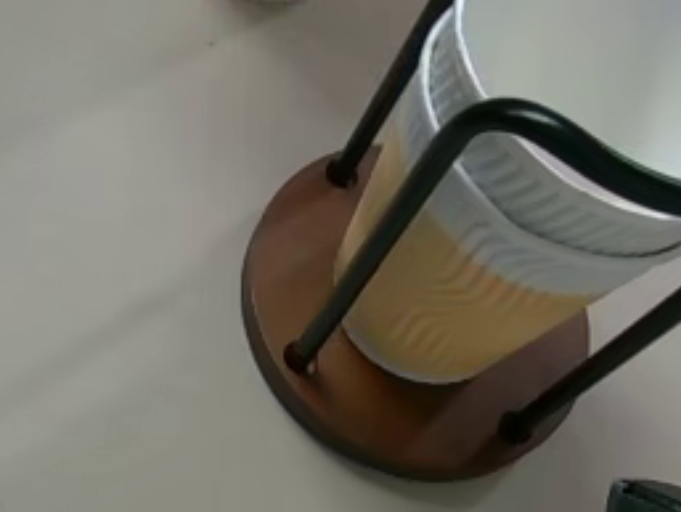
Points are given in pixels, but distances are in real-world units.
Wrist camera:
The point at [213, 431] and the point at [125, 152] sit about 3.5 inches from each other.
Taking depth into account, the point at [157, 176] and the point at [149, 1] are 2.6 inches apart.
Looking through the camera, the point at [80, 107] is about 12.2 inches away.
From the lens, the point at [213, 431] is about 10.8 inches away.
